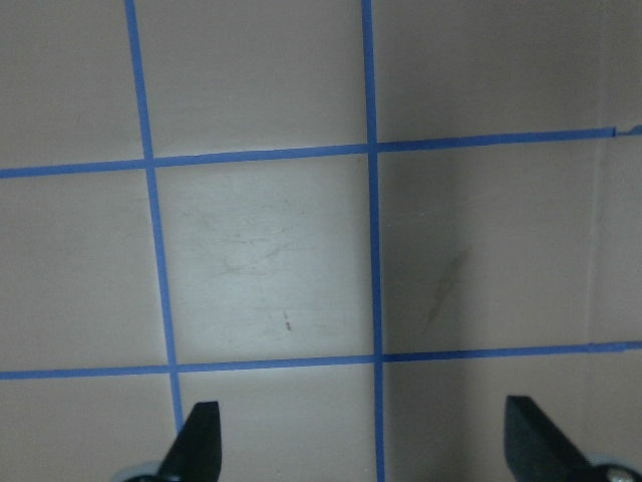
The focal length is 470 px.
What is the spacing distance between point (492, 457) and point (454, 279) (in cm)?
22.9

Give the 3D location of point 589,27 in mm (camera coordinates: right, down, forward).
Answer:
(268, -217, 467)

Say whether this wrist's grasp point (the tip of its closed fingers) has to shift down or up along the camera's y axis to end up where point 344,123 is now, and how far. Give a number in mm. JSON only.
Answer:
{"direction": "up", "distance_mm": 183}

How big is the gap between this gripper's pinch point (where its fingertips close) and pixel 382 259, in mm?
362

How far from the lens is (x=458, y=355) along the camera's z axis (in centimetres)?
53.7

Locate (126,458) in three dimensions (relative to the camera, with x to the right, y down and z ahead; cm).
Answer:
(-24.1, 26.4, 56.9)

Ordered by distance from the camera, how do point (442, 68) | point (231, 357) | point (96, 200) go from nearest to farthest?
1. point (442, 68)
2. point (96, 200)
3. point (231, 357)

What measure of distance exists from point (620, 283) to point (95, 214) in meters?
0.586

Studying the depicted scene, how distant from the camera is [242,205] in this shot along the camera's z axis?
0.507 meters

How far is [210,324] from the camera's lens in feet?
1.752

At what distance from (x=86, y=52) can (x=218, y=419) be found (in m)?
0.470

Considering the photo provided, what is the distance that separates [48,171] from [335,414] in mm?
423

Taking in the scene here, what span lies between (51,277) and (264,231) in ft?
0.816

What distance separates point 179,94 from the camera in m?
0.486

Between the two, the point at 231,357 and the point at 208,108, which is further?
the point at 231,357

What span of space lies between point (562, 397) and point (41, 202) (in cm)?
63.2

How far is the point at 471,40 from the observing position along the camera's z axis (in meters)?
0.471

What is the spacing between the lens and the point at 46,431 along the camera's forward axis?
0.564 meters

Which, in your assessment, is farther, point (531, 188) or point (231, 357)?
point (231, 357)

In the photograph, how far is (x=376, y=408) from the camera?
21.67 inches

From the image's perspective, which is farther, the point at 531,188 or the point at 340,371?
the point at 340,371

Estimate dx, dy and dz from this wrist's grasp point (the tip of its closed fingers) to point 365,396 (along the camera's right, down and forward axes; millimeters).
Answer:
(37, 123, 387)

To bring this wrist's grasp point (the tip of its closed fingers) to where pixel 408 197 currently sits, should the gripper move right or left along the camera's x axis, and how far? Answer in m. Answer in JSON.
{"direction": "right", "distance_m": 0.079}

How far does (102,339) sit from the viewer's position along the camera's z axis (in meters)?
0.540

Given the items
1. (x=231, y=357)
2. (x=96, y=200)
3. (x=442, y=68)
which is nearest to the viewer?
(x=442, y=68)

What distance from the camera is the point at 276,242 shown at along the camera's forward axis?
514 millimetres

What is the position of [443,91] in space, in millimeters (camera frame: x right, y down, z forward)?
(124, -156, 481)
